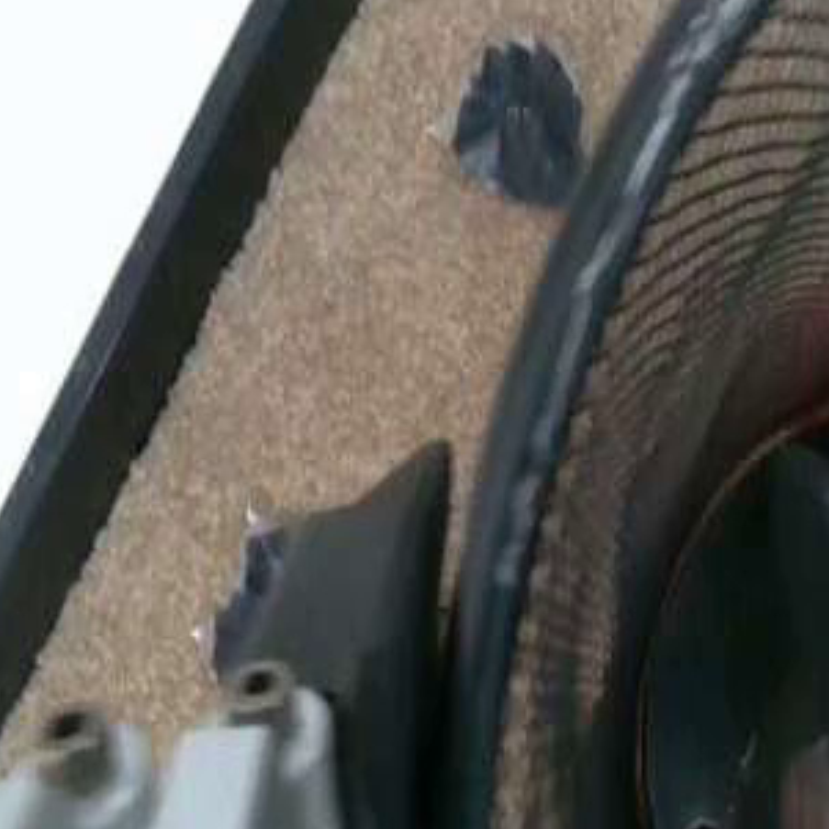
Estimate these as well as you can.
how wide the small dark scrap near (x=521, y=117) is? approximately 5.1 cm
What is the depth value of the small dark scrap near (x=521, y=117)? approximately 37.2 cm
